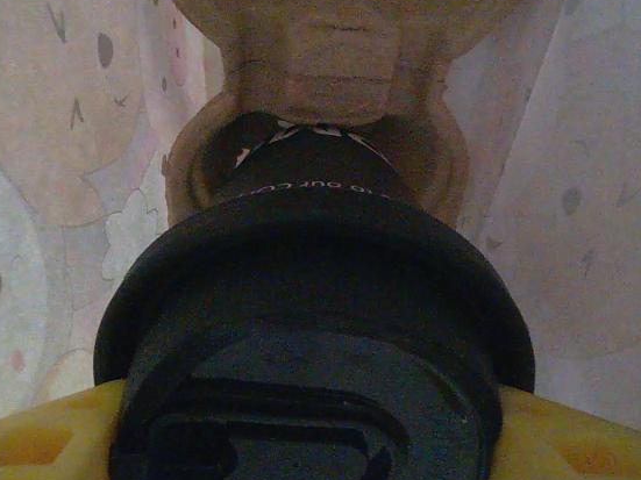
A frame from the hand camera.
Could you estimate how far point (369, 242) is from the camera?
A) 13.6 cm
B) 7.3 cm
B)
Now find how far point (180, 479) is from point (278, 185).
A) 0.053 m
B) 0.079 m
A)
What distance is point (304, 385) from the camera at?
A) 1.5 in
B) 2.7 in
B)
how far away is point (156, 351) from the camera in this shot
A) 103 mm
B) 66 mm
B)
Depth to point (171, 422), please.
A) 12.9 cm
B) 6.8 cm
B)
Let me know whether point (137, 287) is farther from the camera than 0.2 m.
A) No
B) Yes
A)
